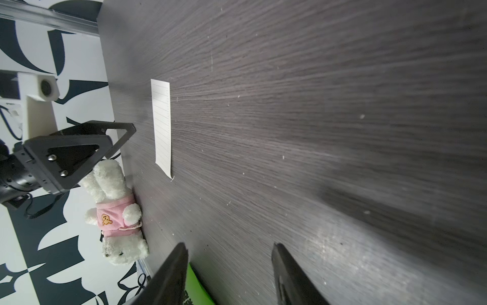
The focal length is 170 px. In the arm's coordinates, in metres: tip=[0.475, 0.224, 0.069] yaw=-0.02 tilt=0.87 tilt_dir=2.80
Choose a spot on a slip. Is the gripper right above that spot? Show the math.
Slip: at (162, 126)
Going straight down, the gripper lands at: (286, 216)
Error right in the image ~ -0.227 m
Error up in the image ~ 0.049 m
Image right, in the arm's axes = (cos(yaw), sin(yaw)) = (cos(-0.02), sin(-0.02)) = (1.000, -0.020)
Image up, in the arm's axes = (-sin(yaw), cos(yaw)) = (0.020, 1.000)
Move = error right * image right + error up * image up = -0.227 * (1.000, -0.020) + 0.049 * (0.020, 1.000) = (-0.226, 0.054) m
New position = tip + move = (0.475, 0.224) + (-0.226, 0.054) = (0.249, 0.278) m
Length of the move = sqrt((-0.226)**2 + 0.054**2) = 0.232 m
Lined up (within 0.02 m)? 0.232 >= 0.02, so no
